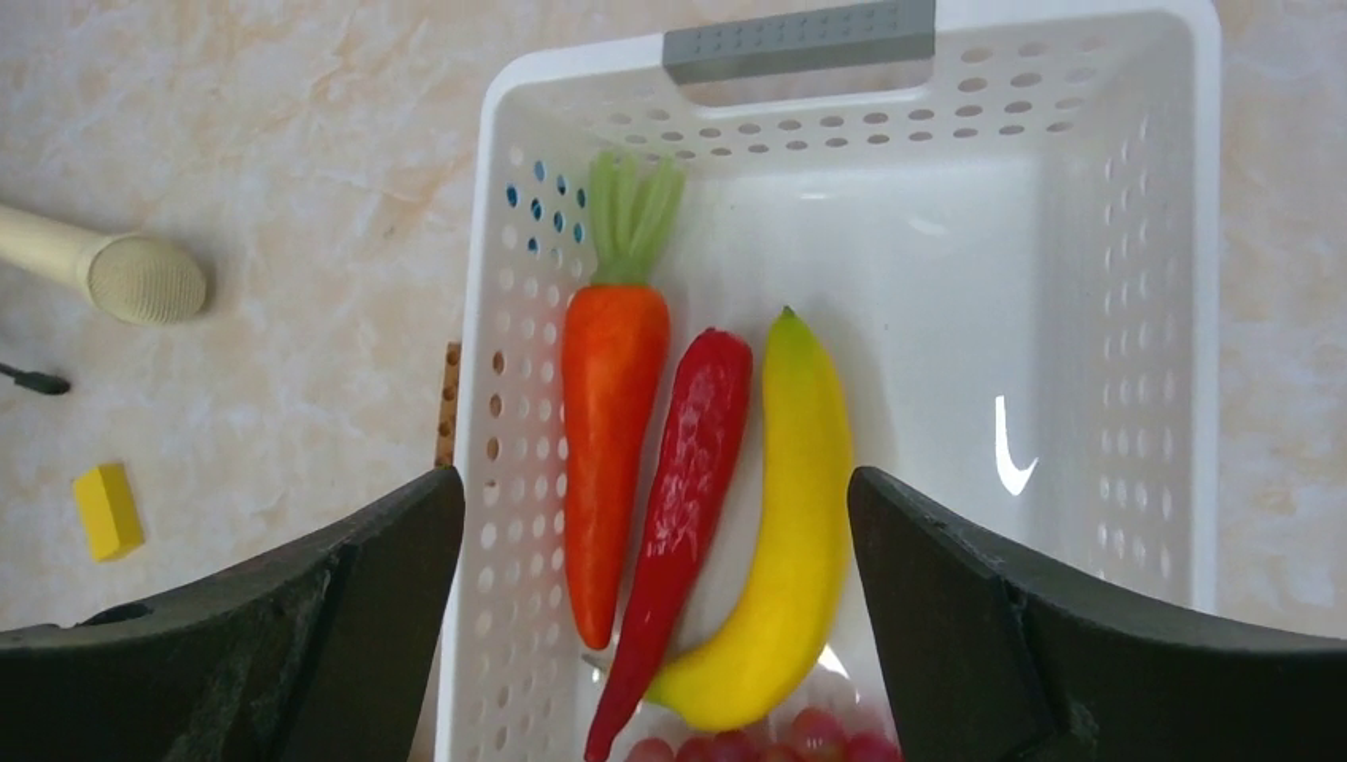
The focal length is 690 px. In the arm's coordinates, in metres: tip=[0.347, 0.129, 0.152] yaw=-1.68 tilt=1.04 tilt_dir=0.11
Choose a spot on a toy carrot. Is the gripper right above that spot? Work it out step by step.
Toy carrot: pixel (615, 332)
Going straight down, the gripper lands at: (758, 480)
Gap right in the image ≈ -0.050 m
Gap up in the image ≈ 0.054 m
Image right, in the arm's axes = (cos(yaw), sin(yaw)) = (cos(-1.68), sin(-1.68)) = (-0.109, -0.994)
Image up, in the arm's axes = (-sin(yaw), cos(yaw)) = (0.994, -0.109)
Move = gap right * image right + gap up * image up = -0.050 * (-0.109, -0.994) + 0.054 * (0.994, -0.109) = (0.059, 0.044) m
New position = tip + move = (0.347, 0.129) + (0.059, 0.044) = (0.406, 0.173) m
Distance to move = sqrt(0.059^2 + 0.044^2) = 0.074 m
Lined up (within 0.02 m)? 0.074 >= 0.02, so no
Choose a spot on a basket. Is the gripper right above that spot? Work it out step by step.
Basket: pixel (969, 213)
Going straight down, the gripper lands at: (758, 480)
Gap right in the image ≈ 0.076 m
Gap up in the image ≈ 0.101 m
Image right, in the arm's axes = (cos(yaw), sin(yaw)) = (cos(-1.68), sin(-1.68)) = (-0.109, -0.994)
Image up, in the arm's axes = (-sin(yaw), cos(yaw)) = (0.994, -0.109)
Move = gap right * image right + gap up * image up = 0.076 * (-0.109, -0.994) + 0.101 * (0.994, -0.109) = (0.092, -0.087) m
New position = tip + move = (0.347, 0.129) + (0.092, -0.087) = (0.439, 0.042) m
Distance to move = sqrt(0.092^2 + (-0.087)^2) = 0.127 m
Lined up (within 0.02 m)? 0.127 >= 0.02, so no
